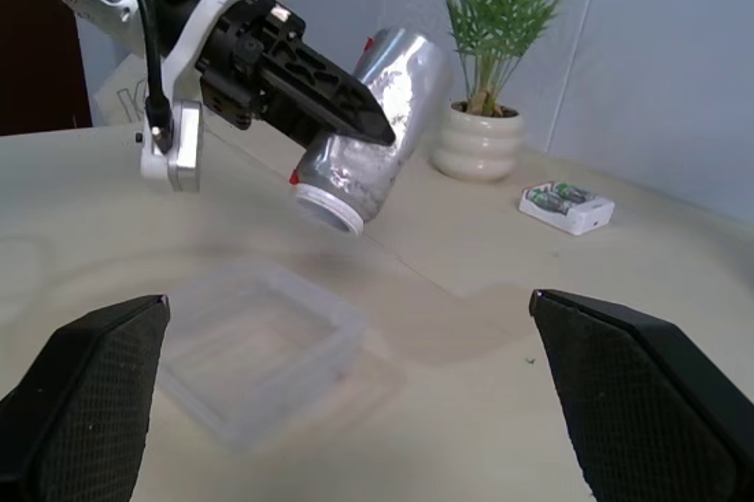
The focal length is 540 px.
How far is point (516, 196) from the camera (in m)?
0.632
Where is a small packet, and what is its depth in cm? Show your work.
Location: (565, 206)
Opposite edges: (525, 189), (607, 224)
Size in the image = √((607 − 525)² + (224 − 189)²) = 89 px
Actual size ≈ 9.1 cm
Distance from the camera = focal length × actual size / size in the image = 540 × 9.1 / 89 = 55.2 cm
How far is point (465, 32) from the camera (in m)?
0.632
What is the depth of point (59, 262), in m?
0.438
